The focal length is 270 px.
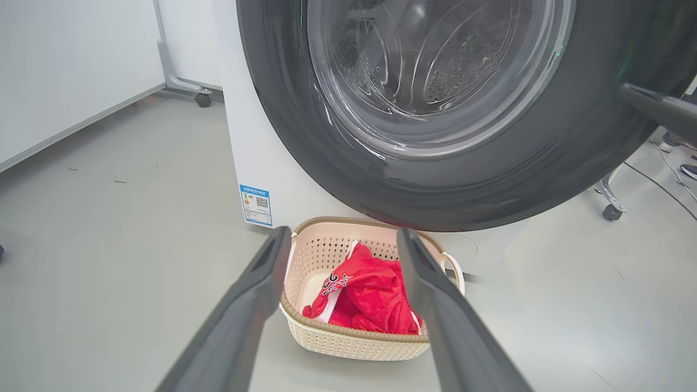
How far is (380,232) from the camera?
1.641 ft

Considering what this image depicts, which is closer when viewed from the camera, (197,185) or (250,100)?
(250,100)

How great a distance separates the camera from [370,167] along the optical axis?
0.40 meters

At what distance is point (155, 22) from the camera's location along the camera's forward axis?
88.7 cm

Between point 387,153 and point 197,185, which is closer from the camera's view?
point 387,153

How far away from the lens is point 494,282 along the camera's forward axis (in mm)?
649

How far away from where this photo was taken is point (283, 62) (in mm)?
352

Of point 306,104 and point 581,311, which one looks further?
point 581,311

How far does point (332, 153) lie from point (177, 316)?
35.2 cm

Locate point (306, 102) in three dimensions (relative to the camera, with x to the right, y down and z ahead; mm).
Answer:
(-62, -152, 381)

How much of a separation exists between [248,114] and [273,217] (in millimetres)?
221

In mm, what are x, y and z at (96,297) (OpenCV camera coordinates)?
(-394, 139, 395)

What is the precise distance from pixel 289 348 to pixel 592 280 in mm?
788

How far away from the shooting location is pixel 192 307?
0.43m

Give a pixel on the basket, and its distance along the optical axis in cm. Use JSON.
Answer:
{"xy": [349, 338], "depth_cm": 33.8}

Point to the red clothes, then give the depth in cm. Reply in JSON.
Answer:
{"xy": [370, 294], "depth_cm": 38.6}

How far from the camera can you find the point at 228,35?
0.34 metres

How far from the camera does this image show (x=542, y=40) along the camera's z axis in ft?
0.98

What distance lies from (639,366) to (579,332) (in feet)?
0.43
